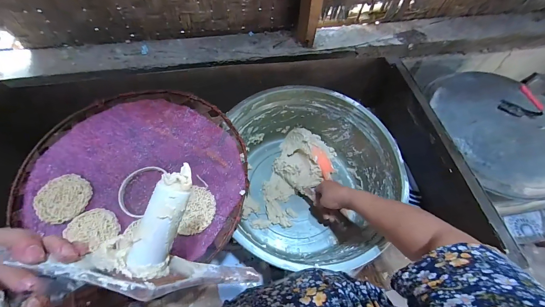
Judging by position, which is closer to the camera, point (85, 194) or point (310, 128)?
point (85, 194)

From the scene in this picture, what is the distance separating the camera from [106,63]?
69.8 centimetres

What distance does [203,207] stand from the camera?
0.42m

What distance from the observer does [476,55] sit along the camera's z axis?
94.7cm

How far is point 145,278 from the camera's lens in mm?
226

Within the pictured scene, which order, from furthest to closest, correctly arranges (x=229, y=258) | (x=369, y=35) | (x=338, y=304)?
(x=369, y=35), (x=229, y=258), (x=338, y=304)

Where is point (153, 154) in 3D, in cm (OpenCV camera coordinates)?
(-22.2, 0.1, 47.9)

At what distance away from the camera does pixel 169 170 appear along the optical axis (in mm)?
462

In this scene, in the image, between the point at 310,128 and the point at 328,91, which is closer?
the point at 328,91

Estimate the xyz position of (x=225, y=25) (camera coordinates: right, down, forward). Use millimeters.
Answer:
(-142, -386, 774)

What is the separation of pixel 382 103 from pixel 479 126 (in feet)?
0.87

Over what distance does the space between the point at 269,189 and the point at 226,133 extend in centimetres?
23.0

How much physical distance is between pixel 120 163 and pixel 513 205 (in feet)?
4.36

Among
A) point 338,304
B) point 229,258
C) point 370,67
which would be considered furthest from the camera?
point 370,67

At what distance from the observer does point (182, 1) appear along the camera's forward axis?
0.68 m

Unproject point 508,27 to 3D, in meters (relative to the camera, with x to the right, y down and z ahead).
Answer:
(0.846, -0.452, 0.915)

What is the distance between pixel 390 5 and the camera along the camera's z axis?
2.735 feet

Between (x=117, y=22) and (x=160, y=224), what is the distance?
0.71 metres

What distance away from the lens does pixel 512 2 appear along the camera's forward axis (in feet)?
2.86

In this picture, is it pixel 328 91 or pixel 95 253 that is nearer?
pixel 95 253

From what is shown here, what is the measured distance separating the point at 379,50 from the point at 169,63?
0.66 meters

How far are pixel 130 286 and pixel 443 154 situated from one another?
617 millimetres

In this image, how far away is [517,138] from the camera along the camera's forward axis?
2.233 feet
